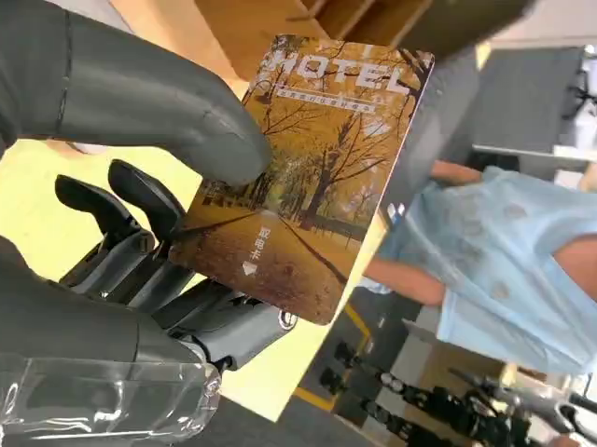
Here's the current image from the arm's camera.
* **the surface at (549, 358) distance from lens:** 0.829 metres.
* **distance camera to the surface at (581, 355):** 0.789 metres.
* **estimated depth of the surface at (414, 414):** 2.104 metres.
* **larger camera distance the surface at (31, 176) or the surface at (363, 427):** The surface at (363, 427).
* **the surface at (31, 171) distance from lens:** 0.251 metres.
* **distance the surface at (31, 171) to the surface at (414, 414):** 2.248 metres.
